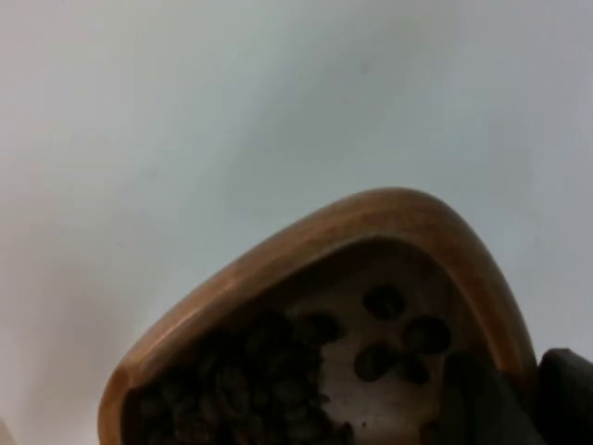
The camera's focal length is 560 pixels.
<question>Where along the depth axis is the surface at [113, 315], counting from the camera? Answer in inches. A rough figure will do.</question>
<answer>13</answer>
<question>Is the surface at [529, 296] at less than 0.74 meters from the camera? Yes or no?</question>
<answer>Yes</answer>
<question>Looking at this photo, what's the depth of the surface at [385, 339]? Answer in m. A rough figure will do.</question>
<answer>0.13</answer>
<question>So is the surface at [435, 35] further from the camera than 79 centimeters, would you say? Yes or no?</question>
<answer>No</answer>
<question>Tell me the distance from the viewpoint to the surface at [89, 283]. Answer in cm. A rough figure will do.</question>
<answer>34</answer>
